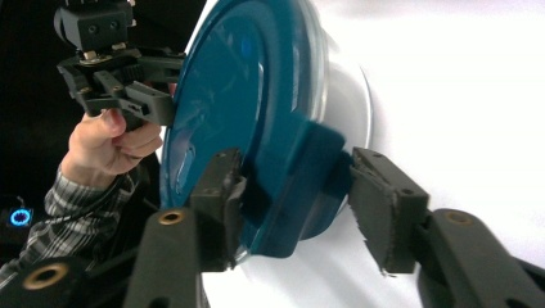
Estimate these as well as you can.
depth reading for pixel x=351, y=37 ... 7 inches
far object pixel x=66, y=220 vs pixel x=363, y=162 ... pixel x=66, y=220
pixel x=113, y=185 camera distance ... 13 inches
straight-line distance pixel x=363, y=162 to pixel x=351, y=37 ... 5 inches
additional distance pixel x=179, y=140 beyond pixel x=471, y=273 ... 5 inches
depth to pixel x=397, y=205 ... 3 inches
